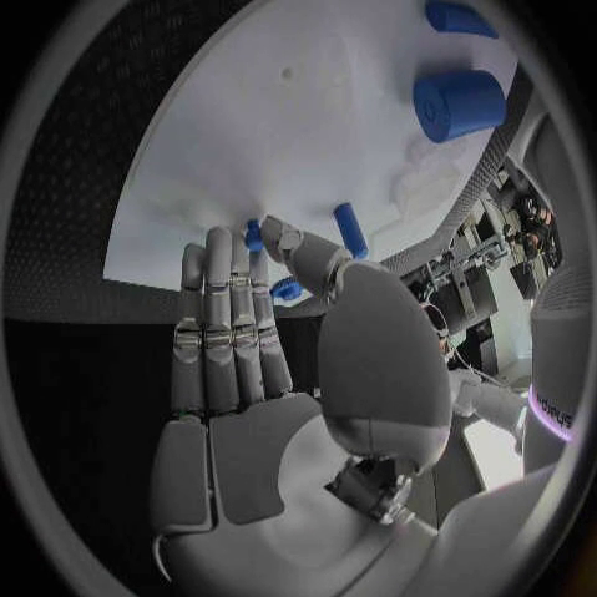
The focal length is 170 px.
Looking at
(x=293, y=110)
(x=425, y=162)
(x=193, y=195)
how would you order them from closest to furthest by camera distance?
1. (x=293, y=110)
2. (x=193, y=195)
3. (x=425, y=162)

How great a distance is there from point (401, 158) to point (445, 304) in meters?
1.34

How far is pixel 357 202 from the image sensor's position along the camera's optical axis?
14.4 cm

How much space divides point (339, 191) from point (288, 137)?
63mm

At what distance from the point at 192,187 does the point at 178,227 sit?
0.03 metres

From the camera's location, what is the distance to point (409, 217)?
18.9 cm

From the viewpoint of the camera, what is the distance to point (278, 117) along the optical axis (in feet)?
0.21

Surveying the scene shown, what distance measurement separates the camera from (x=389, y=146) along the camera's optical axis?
3.66 inches

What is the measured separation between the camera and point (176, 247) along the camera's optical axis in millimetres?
113

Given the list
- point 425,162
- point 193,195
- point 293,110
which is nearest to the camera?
point 293,110

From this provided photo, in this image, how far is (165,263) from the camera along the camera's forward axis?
122mm

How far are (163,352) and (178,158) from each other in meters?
0.30

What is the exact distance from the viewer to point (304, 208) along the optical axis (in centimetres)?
13.0

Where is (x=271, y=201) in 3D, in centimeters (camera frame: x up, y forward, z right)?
(5.6, 11.1, -1.9)

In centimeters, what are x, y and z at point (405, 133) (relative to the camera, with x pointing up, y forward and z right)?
(9.5, 8.4, 7.8)

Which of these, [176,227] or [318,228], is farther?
[318,228]

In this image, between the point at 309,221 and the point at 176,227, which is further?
the point at 309,221

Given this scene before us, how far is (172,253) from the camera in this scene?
0.12 metres

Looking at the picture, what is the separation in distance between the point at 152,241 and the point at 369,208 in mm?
200

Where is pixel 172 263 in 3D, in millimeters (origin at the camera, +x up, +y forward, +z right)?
(26, 128, -117)

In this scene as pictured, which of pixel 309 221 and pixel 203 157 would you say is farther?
pixel 309 221

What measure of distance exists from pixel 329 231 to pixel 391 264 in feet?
1.10

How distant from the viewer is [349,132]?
0.08 m
